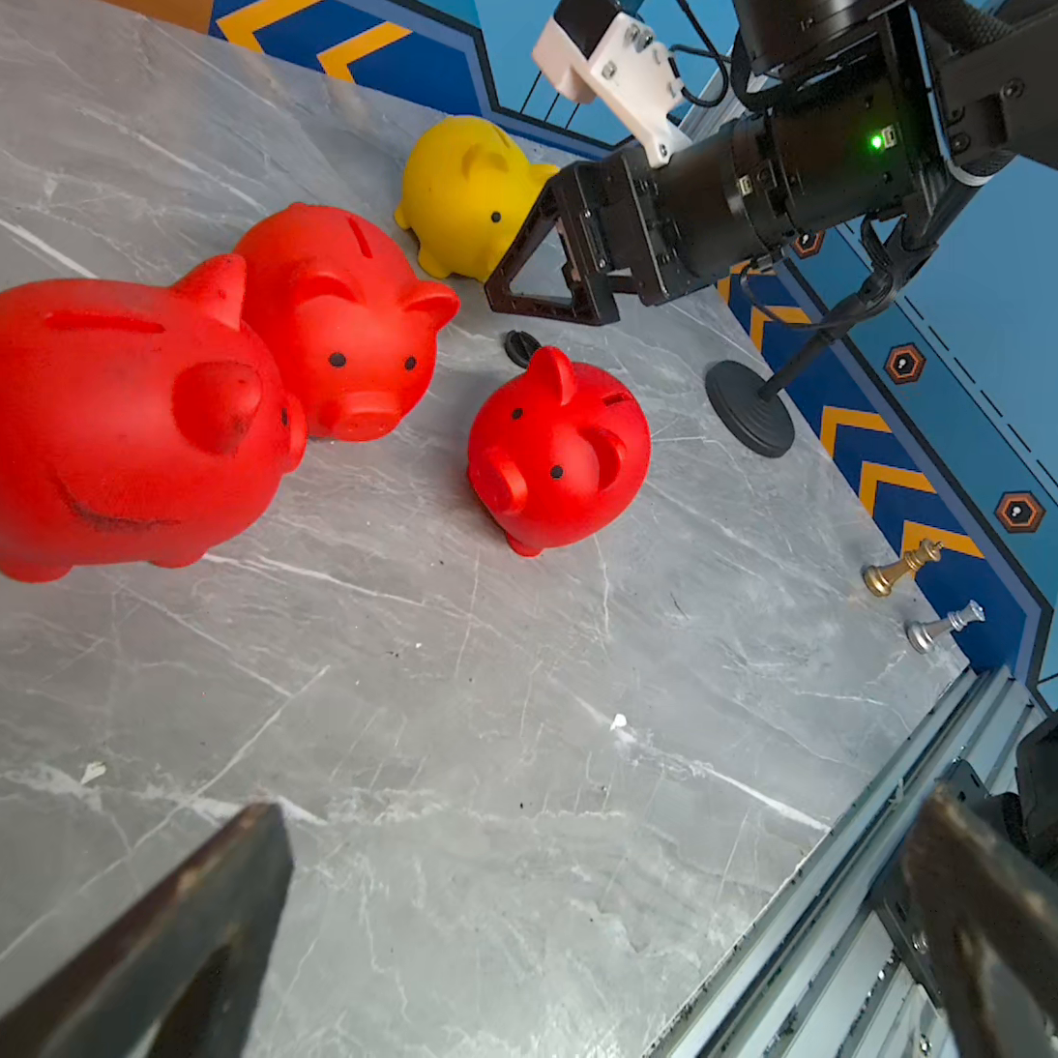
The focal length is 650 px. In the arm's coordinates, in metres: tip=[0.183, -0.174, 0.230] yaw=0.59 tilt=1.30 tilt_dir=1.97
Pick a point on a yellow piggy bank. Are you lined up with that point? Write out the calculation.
Yellow piggy bank: at (474, 181)
Where the gripper would land if lowered vertically: (243, 1009)
Offset right in the image ≈ -0.022 m, ignoring height (the point only appears right of the landing spot because of the viewpoint)
Offset up in the image ≈ 0.427 m
Image right, in the arm's axes = (cos(yaw), sin(yaw)) = (cos(0.59), sin(0.59)) = (0.831, 0.556)
Image up, in the arm's axes = (-sin(yaw), cos(yaw)) = (-0.556, 0.831)
Move = offset right × image right + offset up × image up = -0.022 × (0.831, 0.556) + 0.427 × (-0.556, 0.831) = (-0.256, 0.343) m
New position = tip + move = (0.183, -0.174) + (-0.256, 0.343) = (-0.073, 0.169) m
Length of the move = √((-0.256)² + 0.343²) = 0.428 m
Lined up (within 0.02 m)? 0.428 ≥ 0.02, so no
